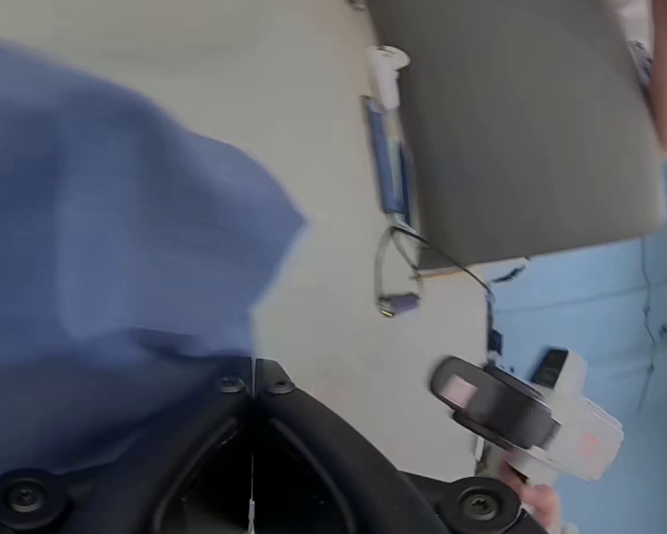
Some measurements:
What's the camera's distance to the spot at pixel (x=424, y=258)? 57.4 centimetres
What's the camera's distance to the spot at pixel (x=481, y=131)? 50.9 centimetres
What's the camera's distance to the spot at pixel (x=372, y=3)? 52.5 centimetres
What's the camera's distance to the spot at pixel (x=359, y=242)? 32.8 centimetres
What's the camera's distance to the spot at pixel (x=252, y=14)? 18.8 centimetres
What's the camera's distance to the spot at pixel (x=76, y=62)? 8.3 centimetres
